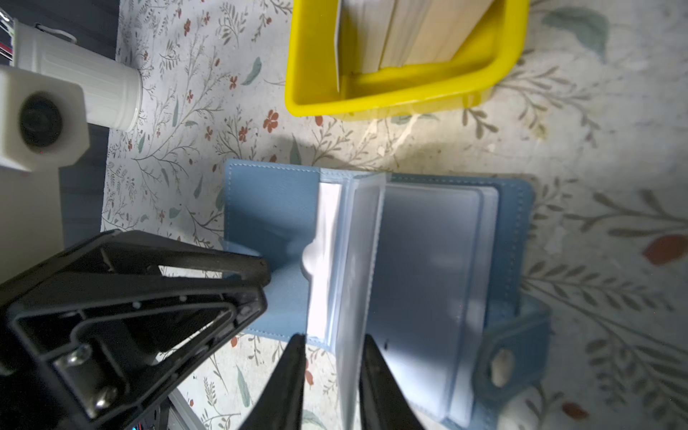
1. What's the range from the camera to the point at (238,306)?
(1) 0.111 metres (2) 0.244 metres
(1) 0.111 metres
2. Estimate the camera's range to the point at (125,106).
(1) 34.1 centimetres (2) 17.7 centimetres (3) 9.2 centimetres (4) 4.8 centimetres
(1) 34.1 centimetres
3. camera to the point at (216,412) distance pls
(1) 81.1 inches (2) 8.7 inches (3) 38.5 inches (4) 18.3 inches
(2) 8.7 inches
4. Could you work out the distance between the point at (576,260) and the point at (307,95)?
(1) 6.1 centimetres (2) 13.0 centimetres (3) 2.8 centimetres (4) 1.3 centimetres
(2) 13.0 centimetres
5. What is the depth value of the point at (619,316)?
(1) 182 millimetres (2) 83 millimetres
(2) 83 millimetres
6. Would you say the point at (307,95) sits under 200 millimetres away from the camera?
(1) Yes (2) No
(1) Yes
